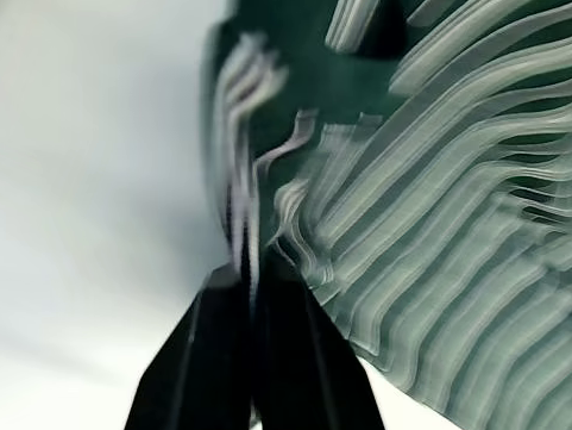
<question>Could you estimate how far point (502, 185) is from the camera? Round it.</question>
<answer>About 8 inches.</answer>
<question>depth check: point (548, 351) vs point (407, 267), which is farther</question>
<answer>Point (548, 351).</answer>
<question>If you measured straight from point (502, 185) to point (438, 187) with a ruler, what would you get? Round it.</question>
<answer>About 2 inches.</answer>
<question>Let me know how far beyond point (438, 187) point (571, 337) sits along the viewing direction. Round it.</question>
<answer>About 2 inches.</answer>
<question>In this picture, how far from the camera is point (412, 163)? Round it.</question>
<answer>About 7 inches.</answer>
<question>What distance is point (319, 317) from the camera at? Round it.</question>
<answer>About 3 inches.</answer>
